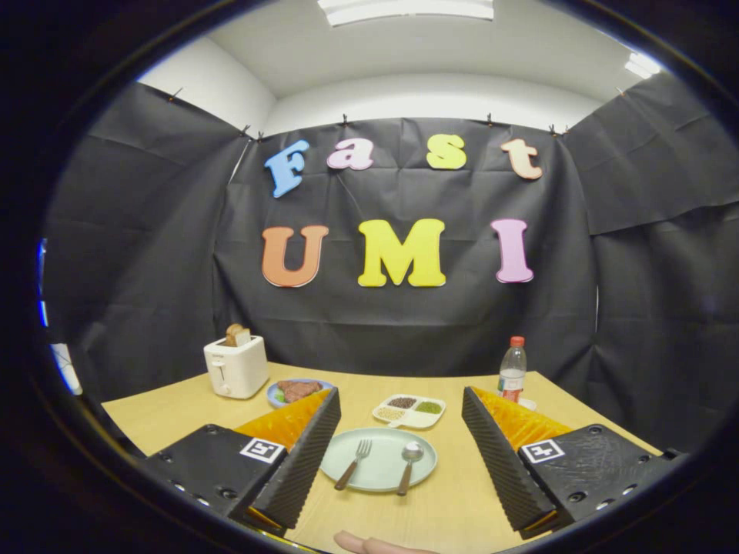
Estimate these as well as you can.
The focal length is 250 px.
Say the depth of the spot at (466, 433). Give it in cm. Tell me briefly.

Approximately 40 cm.

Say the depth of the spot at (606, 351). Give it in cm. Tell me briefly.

Approximately 62 cm.

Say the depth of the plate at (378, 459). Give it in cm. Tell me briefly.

Approximately 32 cm.

